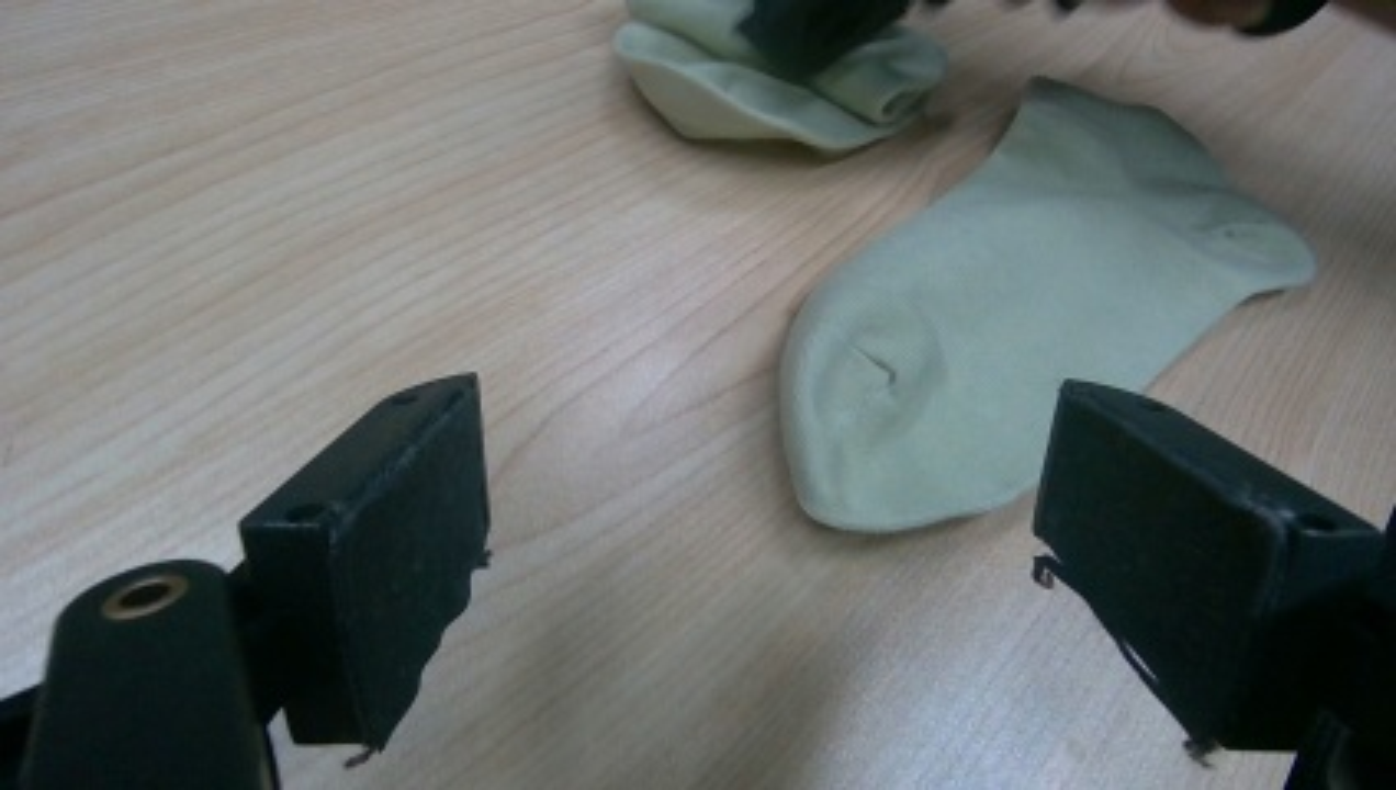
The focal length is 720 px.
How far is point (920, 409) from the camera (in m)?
0.153
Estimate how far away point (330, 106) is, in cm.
18.1
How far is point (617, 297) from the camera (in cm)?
16.1
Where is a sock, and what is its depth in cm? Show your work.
Pixel: (686, 54)
Endpoints: (621, 58), (925, 92)
Apparent size = √((925 - 621)² + (92 - 58)²) = 306 px
Physical size ≈ 8.9 cm
Distance = focal length · physical size / apparent size = 720 · 8.9 / 306 = 20.9 cm
